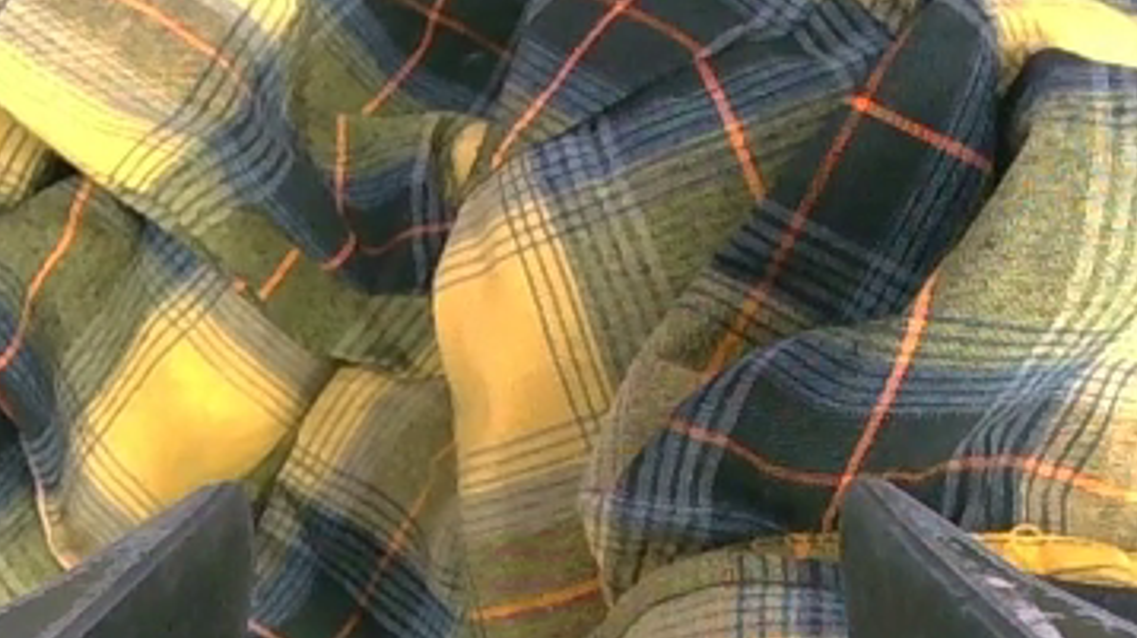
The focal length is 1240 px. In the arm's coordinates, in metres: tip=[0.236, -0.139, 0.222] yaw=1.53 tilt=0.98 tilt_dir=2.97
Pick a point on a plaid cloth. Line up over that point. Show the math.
Plaid cloth: pixel (535, 242)
Going straight down, the gripper lands at: (423, 482)
Gap right in the picture: about 0.016 m
Gap up in the picture: about 0.049 m
Picture right, in the arm's axes = (cos(yaw), sin(yaw)) = (cos(1.53), sin(1.53)) = (0.041, 0.999)
Picture up, in the arm's axes = (-sin(yaw), cos(yaw)) = (-0.999, 0.041)
Move = gap right * picture right + gap up * picture up = 0.016 * (0.041, 0.999) + 0.049 * (-0.999, 0.041) = (-0.048, 0.018) m
New position = tip + move = (0.236, -0.139) + (-0.048, 0.018) = (0.188, -0.121) m
Length of the move = sqrt((-0.048)^2 + 0.018^2) = 0.051 m
Already lined up (within 0.02 m)? 0.051 >= 0.02, so no
